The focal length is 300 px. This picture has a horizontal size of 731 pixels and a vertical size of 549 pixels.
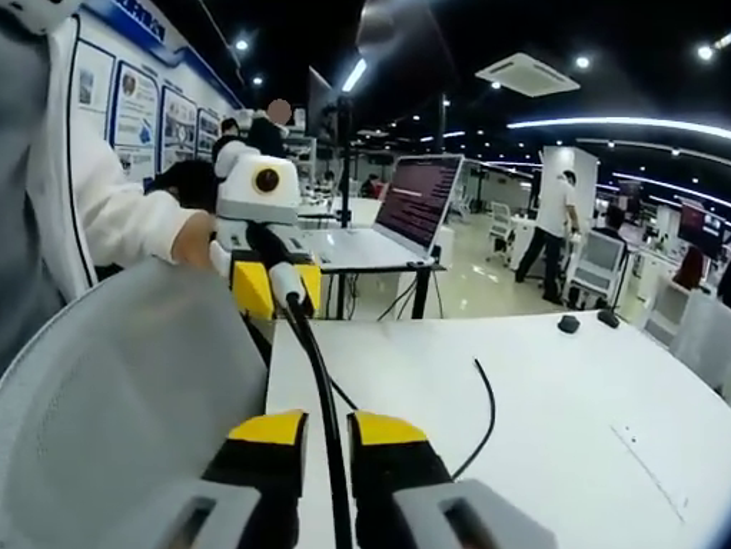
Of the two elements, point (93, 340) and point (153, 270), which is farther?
point (153, 270)

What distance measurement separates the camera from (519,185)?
204.77 inches

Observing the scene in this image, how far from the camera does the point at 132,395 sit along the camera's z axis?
0.191m

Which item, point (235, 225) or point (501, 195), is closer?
point (235, 225)

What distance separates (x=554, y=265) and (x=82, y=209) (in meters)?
3.876

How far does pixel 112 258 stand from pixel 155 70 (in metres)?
2.523

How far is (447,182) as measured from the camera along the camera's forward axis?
0.628 m

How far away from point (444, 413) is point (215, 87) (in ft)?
13.615

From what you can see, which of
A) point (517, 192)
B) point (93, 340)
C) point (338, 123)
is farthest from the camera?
point (517, 192)

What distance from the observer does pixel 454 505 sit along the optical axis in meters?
0.051

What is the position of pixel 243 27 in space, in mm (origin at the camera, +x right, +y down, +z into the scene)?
(-1200, -2675, 2224)

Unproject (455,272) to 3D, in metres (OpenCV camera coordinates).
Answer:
(1.171, -0.030, 3.798)

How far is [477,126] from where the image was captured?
493.5cm

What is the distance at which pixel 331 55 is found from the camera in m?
3.044

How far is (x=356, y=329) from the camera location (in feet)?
2.100

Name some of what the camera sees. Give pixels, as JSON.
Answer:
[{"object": "cable", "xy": [321, 363]}]

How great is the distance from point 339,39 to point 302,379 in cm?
355.0

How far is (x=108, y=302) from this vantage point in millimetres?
197
